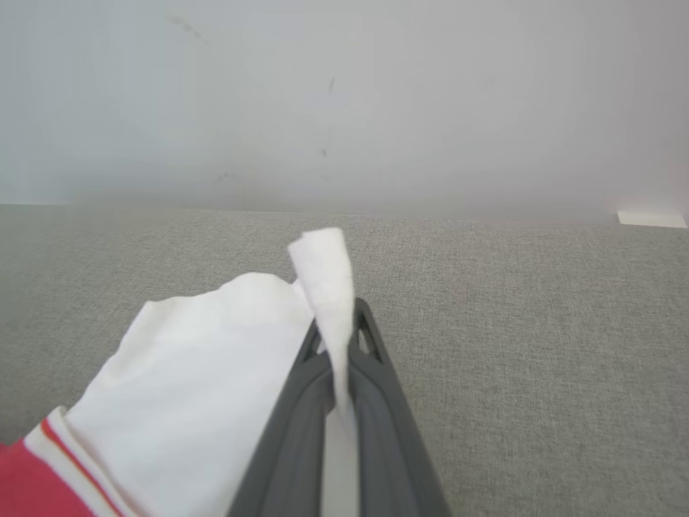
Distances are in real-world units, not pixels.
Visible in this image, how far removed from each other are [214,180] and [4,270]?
0.330 meters

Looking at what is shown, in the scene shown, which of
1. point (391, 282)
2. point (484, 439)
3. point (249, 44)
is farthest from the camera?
point (249, 44)

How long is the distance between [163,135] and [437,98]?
413 mm

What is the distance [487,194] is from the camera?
0.493 m

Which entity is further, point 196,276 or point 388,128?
point 388,128

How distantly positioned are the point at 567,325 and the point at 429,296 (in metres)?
0.082

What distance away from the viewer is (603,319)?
0.207 metres

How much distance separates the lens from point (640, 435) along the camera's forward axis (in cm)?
16.7

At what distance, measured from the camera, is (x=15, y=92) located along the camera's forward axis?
543mm

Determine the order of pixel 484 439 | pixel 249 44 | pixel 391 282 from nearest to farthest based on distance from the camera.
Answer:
pixel 484 439 < pixel 391 282 < pixel 249 44

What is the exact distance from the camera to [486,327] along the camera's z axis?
8.33 inches

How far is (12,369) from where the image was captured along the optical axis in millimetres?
247

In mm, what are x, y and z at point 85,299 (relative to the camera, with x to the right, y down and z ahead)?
(-208, 33, 283)

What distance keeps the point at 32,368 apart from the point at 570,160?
556mm

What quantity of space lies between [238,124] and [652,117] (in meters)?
0.489

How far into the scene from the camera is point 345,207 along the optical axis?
1.909 feet

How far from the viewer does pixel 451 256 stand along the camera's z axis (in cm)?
25.6

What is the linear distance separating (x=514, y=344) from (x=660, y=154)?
356 mm

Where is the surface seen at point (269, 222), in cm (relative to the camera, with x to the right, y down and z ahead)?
(-6.7, -3.1, 31.6)

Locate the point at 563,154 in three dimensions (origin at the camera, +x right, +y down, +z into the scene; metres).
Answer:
(0.259, -0.124, 0.414)

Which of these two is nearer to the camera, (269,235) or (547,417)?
(547,417)

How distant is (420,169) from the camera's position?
1.586ft
